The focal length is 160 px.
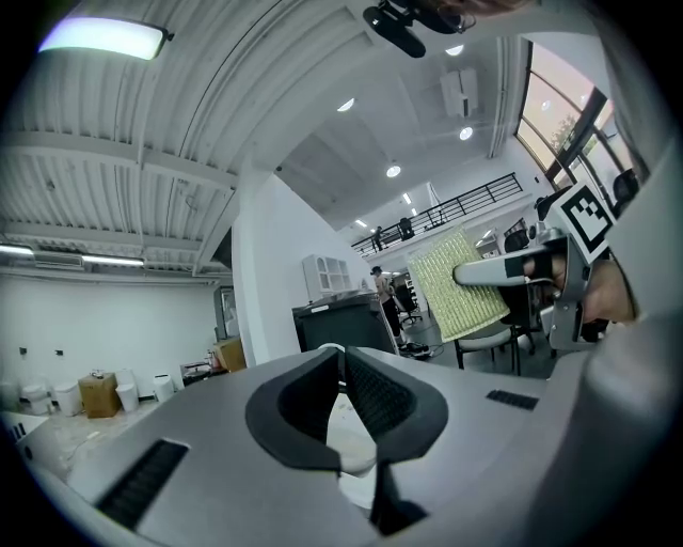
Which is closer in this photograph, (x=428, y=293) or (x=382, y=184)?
(x=428, y=293)

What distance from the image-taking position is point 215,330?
312.4 centimetres

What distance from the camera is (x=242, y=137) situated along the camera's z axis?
110.6 centimetres

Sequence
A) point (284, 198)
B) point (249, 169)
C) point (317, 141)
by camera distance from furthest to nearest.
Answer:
point (317, 141) > point (284, 198) > point (249, 169)

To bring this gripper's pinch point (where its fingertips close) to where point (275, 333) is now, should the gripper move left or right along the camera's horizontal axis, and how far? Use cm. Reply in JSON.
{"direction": "left", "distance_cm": 40.2}

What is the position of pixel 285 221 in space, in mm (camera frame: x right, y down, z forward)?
(-942, -845, 2639)

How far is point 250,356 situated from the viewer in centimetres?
160.4

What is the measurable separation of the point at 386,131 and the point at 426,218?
3473mm

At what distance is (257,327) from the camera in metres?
0.904

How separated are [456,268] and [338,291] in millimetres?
2639

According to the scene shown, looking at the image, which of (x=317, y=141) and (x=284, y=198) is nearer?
(x=284, y=198)

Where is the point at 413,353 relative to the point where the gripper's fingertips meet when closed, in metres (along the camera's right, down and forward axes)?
(1.049, 1.137, 1.957)

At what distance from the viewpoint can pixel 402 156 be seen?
4.236 metres

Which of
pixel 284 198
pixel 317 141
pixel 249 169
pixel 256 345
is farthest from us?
pixel 317 141

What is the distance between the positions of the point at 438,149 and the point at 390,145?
1.790m

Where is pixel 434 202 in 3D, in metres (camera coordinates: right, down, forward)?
(3.653, -2.639, 5.449)

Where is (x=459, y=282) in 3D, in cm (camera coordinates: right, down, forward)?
(13.6, 1.4, 15.9)

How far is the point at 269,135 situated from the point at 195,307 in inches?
153.41

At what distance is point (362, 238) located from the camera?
6.648 metres

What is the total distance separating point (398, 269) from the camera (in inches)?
232.27

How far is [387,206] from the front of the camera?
5.858m

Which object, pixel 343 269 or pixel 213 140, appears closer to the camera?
pixel 213 140

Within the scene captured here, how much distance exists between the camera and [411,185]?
18.236 feet

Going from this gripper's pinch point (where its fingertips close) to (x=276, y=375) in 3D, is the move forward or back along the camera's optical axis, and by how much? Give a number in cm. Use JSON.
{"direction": "back", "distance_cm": 4.1}

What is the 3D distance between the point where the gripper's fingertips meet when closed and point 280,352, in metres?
0.972

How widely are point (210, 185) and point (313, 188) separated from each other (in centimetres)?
395.3

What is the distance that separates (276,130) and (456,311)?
163.0 centimetres
